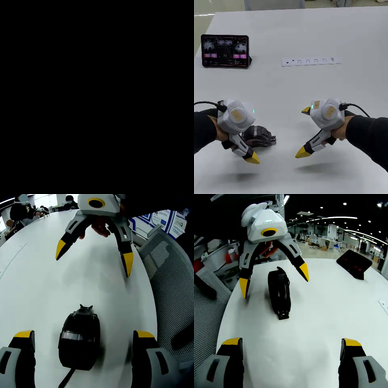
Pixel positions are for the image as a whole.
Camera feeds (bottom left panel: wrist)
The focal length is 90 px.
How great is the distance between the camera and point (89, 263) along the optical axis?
0.805 ft

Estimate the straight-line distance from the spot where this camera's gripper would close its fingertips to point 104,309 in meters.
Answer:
0.076

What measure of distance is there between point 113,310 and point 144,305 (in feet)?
0.289

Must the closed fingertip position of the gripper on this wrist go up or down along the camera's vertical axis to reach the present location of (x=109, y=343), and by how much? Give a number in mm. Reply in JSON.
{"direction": "down", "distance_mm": 47}

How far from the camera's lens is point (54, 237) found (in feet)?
1.090

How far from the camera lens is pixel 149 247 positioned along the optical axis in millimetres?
265

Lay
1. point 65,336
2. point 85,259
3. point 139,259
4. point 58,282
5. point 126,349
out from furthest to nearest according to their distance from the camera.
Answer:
point 139,259 → point 85,259 → point 58,282 → point 126,349 → point 65,336

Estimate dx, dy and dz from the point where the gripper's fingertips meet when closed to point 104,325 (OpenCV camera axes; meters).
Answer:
(0.026, 0.010, 0.052)

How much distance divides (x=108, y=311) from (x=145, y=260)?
0.276 meters

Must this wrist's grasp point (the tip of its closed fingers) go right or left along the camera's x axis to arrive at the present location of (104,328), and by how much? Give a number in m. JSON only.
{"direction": "right", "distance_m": 0.027}

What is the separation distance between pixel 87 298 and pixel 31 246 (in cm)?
40.8

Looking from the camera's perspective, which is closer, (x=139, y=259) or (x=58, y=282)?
(x=58, y=282)

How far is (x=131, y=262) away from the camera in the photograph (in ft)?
0.497

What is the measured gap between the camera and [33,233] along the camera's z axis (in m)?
0.389

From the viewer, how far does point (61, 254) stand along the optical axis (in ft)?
0.566

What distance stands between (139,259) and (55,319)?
338 millimetres

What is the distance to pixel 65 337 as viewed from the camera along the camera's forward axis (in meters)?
0.070

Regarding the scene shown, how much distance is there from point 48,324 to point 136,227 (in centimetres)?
197.8

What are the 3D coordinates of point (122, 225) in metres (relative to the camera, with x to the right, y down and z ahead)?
(0.055, -0.126, 0.126)

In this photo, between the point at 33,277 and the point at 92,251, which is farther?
the point at 92,251

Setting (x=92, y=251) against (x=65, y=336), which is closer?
(x=65, y=336)

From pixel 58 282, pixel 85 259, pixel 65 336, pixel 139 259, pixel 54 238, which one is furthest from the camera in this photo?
pixel 54 238

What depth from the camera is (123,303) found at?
196 mm

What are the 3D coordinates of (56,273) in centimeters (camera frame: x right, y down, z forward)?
(-11.3, -5.0, 21.7)

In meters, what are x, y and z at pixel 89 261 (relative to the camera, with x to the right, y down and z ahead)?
(-0.021, -0.090, 0.250)

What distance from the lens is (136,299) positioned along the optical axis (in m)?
0.205

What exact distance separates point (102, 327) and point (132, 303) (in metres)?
0.094
